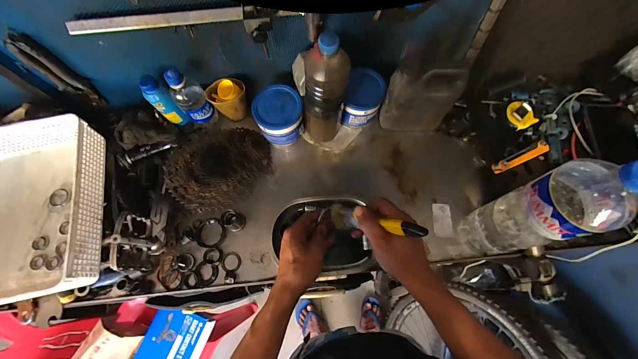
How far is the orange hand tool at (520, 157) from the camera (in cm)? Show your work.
Opposite edges: (492, 171), (547, 144)
True size across the view ≈ 11.9 cm
Size in pixels = √((547 − 492)² + (171 − 144)²) = 61 px
Focal length ≈ 280 px
Distance from the camera = focal length × true size / size in pixels = 280 × 11.9 / 61 = 54.6 cm
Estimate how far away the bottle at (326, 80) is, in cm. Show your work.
Opposite edges: (328, 31), (325, 142)
True size across the view ≈ 21.2 cm
Size in pixels = √((328 − 325)² + (142 − 31)²) = 111 px
Distance from the camera = focal length × true size / size in pixels = 280 × 21.2 / 111 = 53.5 cm
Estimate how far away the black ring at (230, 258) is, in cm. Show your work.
Opposite edges: (221, 261), (241, 261)
True size across the view ≈ 4.2 cm
Size in pixels = 241 − 221 = 20 px
Distance from the camera = focal length × true size / size in pixels = 280 × 4.2 / 20 = 58.8 cm
